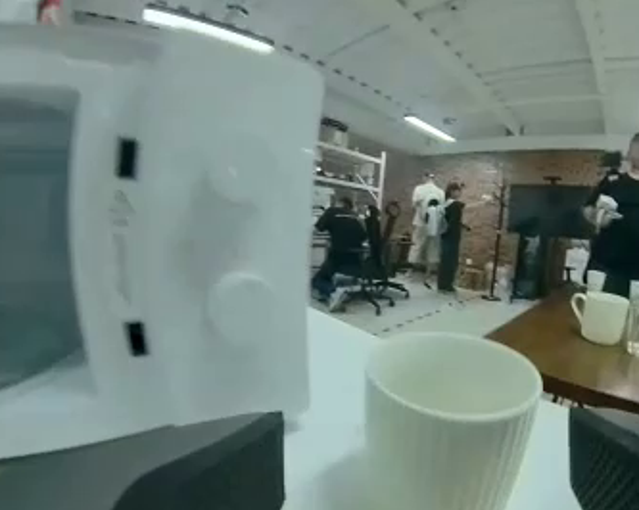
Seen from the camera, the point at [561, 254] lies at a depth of three hundred eight centimetres.
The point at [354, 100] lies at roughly four hundred twenty-nine centimetres from the camera.
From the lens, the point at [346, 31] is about two hundred seventy-five centimetres away.
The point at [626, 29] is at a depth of one hundred seventeen centimetres.
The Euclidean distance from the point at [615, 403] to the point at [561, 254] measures four hundred fourteen centimetres.
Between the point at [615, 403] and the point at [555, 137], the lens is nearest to the point at [615, 403].
